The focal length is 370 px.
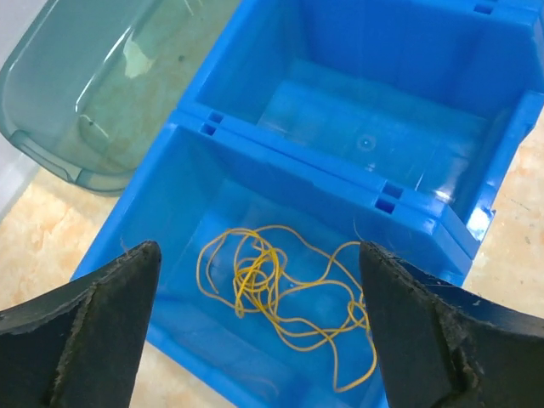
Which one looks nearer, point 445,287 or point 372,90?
point 445,287

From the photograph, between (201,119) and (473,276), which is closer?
(201,119)

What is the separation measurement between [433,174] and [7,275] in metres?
0.467

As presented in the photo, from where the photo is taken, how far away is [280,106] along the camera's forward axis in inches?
15.20

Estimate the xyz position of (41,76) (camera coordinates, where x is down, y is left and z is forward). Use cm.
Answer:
(-14.4, 26.2, 40.2)

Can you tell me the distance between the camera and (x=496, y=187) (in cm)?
27.1

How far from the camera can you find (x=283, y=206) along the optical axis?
353 mm

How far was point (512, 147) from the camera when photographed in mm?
276

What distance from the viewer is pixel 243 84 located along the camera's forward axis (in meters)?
0.329

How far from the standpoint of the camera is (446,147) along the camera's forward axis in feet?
1.109

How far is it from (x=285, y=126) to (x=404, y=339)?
29.9cm

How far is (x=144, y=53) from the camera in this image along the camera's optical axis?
17.82 inches

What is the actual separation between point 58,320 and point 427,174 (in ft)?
1.060

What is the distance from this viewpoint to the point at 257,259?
0.321 meters

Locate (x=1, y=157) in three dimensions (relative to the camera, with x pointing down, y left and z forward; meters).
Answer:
(-0.057, 0.331, 0.431)

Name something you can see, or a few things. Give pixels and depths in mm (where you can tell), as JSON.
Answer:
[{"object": "bin", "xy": [433, 225], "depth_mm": 217}, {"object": "yellow cable", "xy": [275, 288]}]

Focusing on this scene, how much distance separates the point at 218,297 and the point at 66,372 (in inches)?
10.45

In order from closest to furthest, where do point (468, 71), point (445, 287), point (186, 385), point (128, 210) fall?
point (445, 287), point (128, 210), point (468, 71), point (186, 385)
